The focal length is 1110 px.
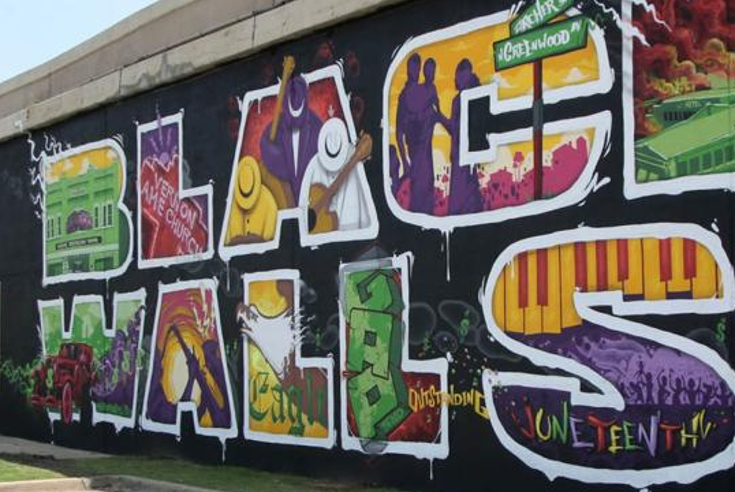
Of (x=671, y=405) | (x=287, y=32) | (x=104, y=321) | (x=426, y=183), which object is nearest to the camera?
(x=671, y=405)

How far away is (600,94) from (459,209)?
98.8 inches

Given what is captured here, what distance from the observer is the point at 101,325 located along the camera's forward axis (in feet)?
71.3

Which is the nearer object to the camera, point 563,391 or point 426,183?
point 563,391

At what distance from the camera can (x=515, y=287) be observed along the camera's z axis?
12.9m

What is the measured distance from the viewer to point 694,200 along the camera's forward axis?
1096 cm

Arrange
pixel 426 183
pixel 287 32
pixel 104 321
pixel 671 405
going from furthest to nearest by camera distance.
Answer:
1. pixel 104 321
2. pixel 287 32
3. pixel 426 183
4. pixel 671 405

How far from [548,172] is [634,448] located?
10.8 ft

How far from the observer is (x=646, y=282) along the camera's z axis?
11363 millimetres

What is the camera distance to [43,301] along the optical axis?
23843 millimetres

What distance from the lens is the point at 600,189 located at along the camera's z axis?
12013 millimetres

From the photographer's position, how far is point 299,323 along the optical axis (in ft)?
54.2

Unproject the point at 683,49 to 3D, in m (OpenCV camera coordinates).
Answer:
(3.23, -2.00, 11.29)

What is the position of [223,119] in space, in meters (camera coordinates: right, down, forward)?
(-2.37, -2.08, 18.72)

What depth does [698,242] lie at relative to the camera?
10.9 metres

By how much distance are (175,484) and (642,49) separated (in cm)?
837

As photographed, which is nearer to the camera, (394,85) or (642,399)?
(642,399)

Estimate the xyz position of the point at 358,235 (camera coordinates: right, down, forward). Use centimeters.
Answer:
(-12, -14, 1551)

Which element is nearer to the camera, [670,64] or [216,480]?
[670,64]

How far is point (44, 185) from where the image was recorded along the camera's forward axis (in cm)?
2415

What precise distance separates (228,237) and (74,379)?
617 cm

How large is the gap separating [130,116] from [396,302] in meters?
8.85

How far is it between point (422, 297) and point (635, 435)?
3838mm
